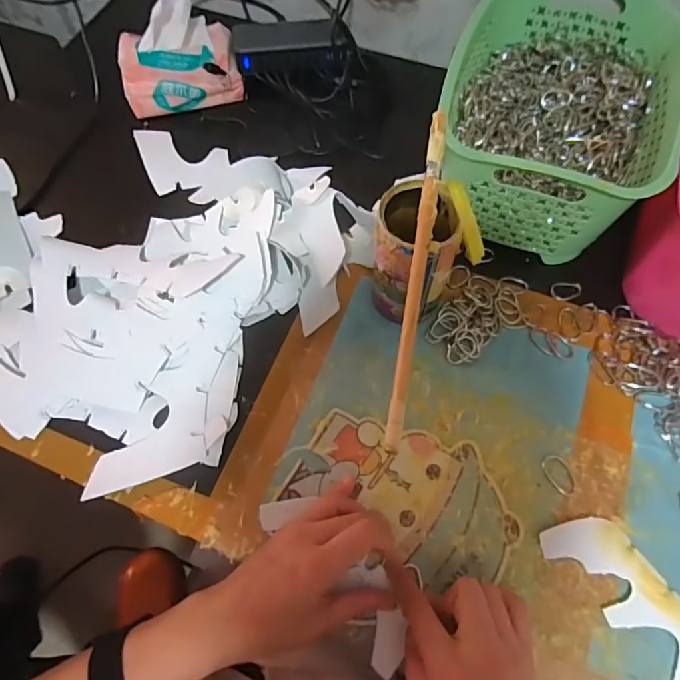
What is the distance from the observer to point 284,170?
0.52m

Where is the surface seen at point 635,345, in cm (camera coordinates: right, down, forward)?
(26.5, 0.5, 42.9)

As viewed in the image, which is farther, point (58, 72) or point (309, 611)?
point (58, 72)

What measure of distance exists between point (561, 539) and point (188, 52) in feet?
2.09

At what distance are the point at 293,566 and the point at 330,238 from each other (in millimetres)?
265

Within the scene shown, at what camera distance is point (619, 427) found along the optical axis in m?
0.40

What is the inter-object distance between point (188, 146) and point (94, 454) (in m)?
0.35

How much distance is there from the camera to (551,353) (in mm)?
431

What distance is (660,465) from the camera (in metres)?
0.39

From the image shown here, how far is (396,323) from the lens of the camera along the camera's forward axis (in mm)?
445

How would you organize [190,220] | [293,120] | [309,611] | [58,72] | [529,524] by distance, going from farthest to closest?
[58,72] → [293,120] → [190,220] → [529,524] → [309,611]

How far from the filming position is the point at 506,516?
1.224 ft

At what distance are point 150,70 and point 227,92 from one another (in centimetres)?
8.7

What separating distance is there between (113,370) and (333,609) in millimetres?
267

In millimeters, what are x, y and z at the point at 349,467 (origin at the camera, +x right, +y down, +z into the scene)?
(7, 105, 390)

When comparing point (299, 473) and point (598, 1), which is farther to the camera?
point (598, 1)

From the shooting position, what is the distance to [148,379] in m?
0.41

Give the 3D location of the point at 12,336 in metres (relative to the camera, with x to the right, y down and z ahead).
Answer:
(-0.310, -0.003, 0.444)

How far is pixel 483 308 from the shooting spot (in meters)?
0.44

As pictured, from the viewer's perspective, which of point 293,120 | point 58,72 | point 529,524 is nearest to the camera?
point 529,524

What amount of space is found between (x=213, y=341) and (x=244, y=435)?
8.7cm

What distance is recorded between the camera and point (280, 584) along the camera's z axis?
30.1cm

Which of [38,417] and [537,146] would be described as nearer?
[38,417]
